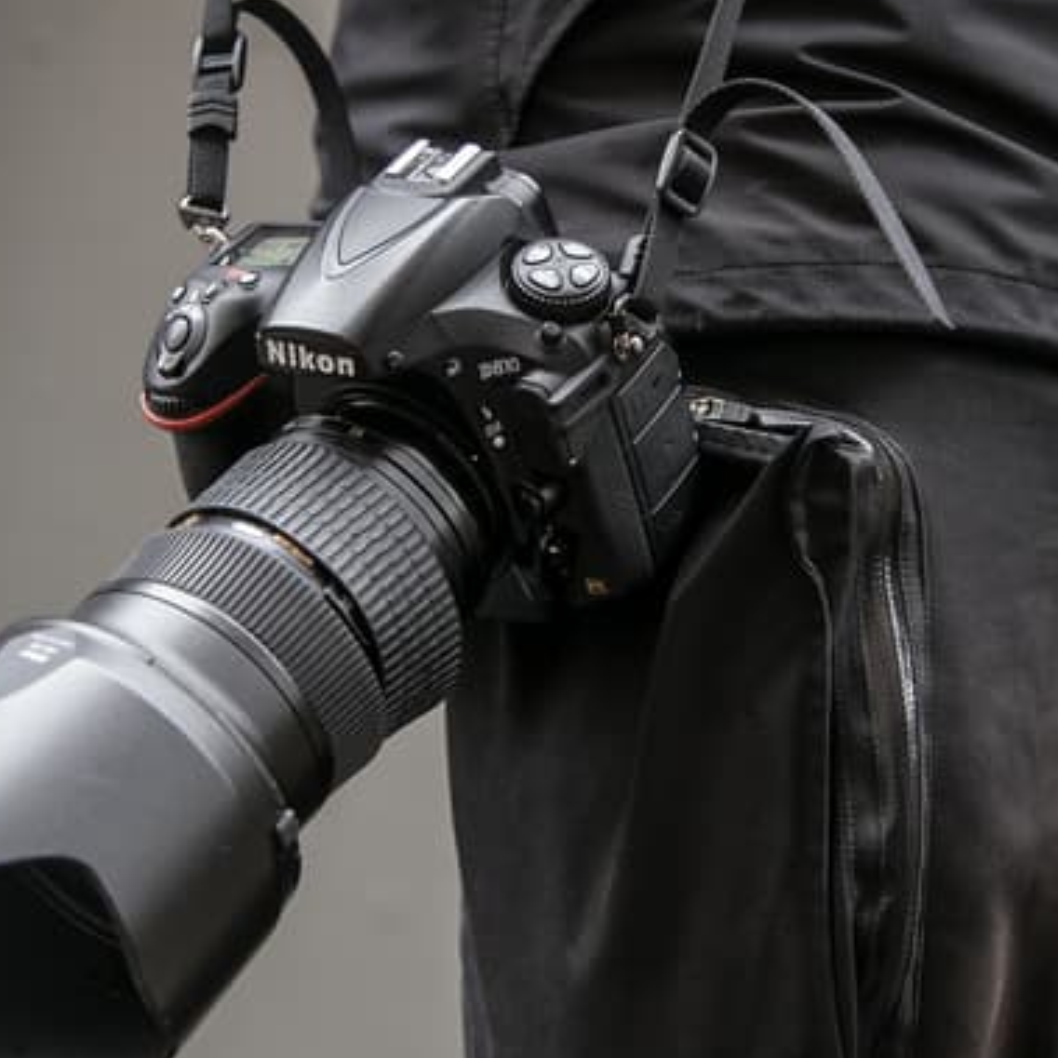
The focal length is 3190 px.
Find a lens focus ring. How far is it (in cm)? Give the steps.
Position in the image: (358, 551)
Edge pixels: (277, 442), (453, 685)
Span in the image = sqrt((453 - 277)^2 + (685 - 442)^2) = 300 px
True span ≈ 8.4 cm
Distance = focal length * true span / span in the image = 3190 * 8.4 / 300 = 89.3 cm
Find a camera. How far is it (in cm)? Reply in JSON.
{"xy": [263, 618], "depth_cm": 86.2}
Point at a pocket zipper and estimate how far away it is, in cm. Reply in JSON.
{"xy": [900, 760], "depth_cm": 87.3}
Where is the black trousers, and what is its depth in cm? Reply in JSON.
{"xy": [1003, 922], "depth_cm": 88.4}
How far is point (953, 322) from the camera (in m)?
0.884
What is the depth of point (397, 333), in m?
0.897
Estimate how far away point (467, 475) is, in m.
0.919
